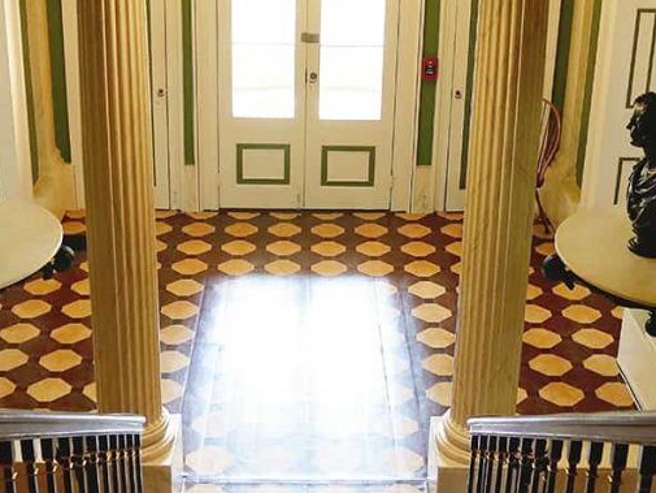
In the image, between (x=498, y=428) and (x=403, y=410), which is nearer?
(x=498, y=428)

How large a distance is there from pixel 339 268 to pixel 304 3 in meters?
2.00

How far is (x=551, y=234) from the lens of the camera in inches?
343

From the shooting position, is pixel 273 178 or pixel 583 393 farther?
pixel 273 178

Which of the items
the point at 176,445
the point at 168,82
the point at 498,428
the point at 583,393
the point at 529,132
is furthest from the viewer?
the point at 168,82

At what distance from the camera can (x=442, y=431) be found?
5549 millimetres

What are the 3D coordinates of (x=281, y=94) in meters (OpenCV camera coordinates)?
(-0.36, -1.18, 8.88)

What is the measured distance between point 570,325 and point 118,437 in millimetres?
4520

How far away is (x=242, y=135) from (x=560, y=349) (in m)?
3.15

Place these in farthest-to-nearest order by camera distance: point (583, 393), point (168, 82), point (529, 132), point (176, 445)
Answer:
point (168, 82), point (583, 393), point (176, 445), point (529, 132)

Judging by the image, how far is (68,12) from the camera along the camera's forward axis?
27.1 feet

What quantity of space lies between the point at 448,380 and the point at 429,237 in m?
2.11

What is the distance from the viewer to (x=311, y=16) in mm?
8528

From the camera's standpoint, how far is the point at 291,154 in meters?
9.08

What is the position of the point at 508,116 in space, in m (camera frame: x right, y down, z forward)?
(0.75, -0.54, 4.72)

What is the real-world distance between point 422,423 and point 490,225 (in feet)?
6.11

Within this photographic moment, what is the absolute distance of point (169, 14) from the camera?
8458 millimetres

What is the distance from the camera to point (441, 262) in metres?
8.42

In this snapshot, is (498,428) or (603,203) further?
(603,203)

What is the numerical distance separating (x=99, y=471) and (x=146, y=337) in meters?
1.59

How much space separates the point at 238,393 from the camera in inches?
265

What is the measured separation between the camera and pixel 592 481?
2.43 m

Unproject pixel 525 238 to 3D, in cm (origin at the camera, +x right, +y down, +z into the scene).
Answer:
(86, -3, 500)
